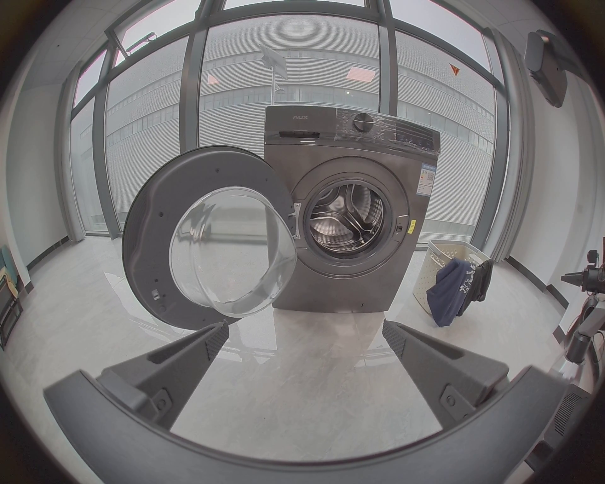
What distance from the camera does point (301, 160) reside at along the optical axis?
0.47 meters

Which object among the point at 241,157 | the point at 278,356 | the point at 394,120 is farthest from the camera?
the point at 278,356

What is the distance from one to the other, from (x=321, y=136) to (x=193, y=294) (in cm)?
52.5

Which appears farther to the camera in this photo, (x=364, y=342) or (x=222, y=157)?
(x=364, y=342)

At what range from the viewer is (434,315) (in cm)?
62.4

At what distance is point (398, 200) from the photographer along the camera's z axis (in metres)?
0.51

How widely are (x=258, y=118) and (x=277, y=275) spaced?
1.19 m

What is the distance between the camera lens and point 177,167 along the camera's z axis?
0.714ft

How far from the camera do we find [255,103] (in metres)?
0.96

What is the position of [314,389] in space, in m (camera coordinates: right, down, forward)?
(0.043, 0.513, 0.447)

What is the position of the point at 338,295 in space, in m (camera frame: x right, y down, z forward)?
(0.162, 0.237, 0.700)

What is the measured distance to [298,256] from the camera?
0.63m

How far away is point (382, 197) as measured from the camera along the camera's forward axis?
1.660ft

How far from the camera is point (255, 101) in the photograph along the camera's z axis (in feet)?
3.13

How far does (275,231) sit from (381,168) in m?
0.39

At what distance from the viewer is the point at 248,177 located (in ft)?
1.11

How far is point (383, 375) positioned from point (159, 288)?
75.3 centimetres

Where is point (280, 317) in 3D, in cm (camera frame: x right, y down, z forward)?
(-10.5, 36.1, 73.7)

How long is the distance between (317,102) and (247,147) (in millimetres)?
613

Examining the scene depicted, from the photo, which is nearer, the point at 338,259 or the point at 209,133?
the point at 338,259

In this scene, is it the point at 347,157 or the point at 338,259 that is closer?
the point at 347,157

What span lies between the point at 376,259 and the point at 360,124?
18.87 inches

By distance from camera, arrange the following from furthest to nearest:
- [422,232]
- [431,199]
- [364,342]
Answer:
[422,232] → [431,199] → [364,342]
